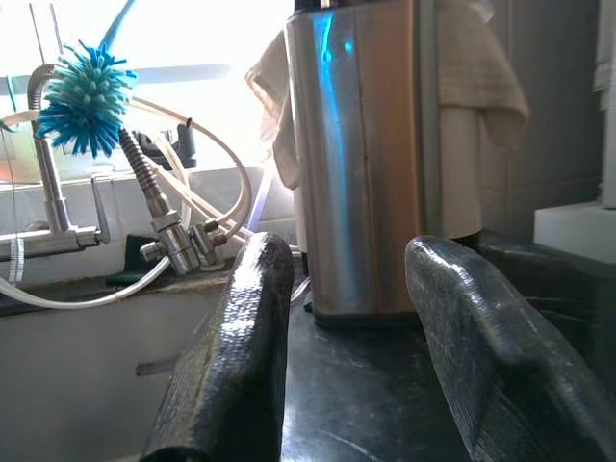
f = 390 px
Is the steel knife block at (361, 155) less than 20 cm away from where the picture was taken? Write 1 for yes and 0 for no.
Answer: 0
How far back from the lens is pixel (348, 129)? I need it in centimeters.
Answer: About 28.1 cm from the camera.
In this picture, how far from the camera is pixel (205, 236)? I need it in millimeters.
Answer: It's about 347 mm away.
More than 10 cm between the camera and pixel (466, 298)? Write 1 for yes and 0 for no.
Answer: 0
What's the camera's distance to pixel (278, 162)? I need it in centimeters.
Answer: 38.7 cm, roughly.
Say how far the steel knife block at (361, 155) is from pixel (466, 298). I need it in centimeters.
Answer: About 22.5 cm apart.
